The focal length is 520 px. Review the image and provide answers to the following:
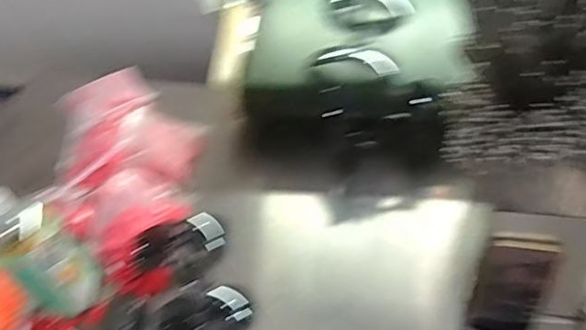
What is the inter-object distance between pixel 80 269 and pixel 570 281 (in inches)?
26.10

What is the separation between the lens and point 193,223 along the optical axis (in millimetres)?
799

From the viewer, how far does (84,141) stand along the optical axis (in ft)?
3.10

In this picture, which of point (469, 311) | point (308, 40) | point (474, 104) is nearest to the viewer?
point (474, 104)

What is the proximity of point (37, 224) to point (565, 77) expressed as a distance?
601 mm

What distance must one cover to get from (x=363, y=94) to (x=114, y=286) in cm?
48.7

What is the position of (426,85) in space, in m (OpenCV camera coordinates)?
(0.203, -0.118, 0.816)

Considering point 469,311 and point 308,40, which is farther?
point 308,40

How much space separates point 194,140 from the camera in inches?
35.82

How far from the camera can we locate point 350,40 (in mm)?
894

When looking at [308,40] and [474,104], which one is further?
[308,40]

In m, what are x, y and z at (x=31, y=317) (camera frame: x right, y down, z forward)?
(-0.364, 0.212, 0.698)

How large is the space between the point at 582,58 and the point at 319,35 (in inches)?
20.17

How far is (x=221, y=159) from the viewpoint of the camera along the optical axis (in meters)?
0.96

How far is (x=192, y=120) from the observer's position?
0.95 metres

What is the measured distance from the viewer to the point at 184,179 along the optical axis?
2.845 ft

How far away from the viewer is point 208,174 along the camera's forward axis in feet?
3.22

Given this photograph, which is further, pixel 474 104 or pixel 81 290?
pixel 81 290

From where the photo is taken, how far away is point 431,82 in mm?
816

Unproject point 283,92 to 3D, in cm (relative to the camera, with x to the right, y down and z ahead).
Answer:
(-1.6, -11.2, 84.0)

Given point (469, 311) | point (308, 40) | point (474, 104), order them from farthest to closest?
point (308, 40) → point (469, 311) → point (474, 104)

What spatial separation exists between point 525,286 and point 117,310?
0.53 metres

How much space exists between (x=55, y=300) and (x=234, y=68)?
17.32 inches
